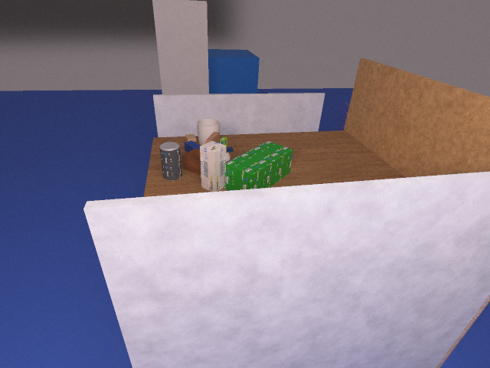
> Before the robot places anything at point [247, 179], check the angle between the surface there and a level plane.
90 degrees
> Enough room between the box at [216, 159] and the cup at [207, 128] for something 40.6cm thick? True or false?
false
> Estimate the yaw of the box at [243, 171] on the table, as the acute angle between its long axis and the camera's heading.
37 degrees
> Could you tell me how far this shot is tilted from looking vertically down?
58 degrees
